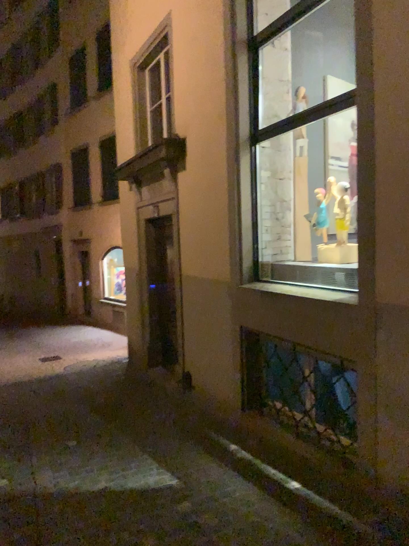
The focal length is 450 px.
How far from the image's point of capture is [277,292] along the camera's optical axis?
148 inches

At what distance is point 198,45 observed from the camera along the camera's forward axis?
4.55 meters

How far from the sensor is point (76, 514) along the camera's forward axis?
297 centimetres

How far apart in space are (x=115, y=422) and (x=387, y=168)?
3.55 metres

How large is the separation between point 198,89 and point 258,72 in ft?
2.28

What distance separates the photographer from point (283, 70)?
4.59 metres

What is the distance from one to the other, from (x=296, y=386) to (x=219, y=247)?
159 centimetres

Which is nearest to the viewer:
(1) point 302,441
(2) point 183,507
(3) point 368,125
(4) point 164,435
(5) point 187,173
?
(3) point 368,125

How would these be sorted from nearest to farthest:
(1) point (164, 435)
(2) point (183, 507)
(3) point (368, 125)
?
(3) point (368, 125), (2) point (183, 507), (1) point (164, 435)

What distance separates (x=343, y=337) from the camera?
308 cm

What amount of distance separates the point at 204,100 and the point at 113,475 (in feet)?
11.6

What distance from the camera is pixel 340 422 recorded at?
3498 mm

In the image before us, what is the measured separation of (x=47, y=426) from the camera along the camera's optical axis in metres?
4.60

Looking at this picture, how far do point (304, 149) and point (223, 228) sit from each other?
1.11m

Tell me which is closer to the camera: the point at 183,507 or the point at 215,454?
the point at 183,507

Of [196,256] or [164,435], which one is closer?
[164,435]

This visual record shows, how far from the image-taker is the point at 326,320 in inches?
127

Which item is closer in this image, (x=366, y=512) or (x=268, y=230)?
(x=366, y=512)

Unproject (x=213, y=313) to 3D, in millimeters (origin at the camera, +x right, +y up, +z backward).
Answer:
(101, -496, -4844)

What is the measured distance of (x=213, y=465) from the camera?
139 inches

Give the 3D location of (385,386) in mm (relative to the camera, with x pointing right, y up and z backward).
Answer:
(1091, -713, -2721)

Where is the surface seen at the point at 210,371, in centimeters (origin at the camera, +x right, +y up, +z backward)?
(8, -114, -498)

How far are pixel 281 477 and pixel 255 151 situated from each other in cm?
285
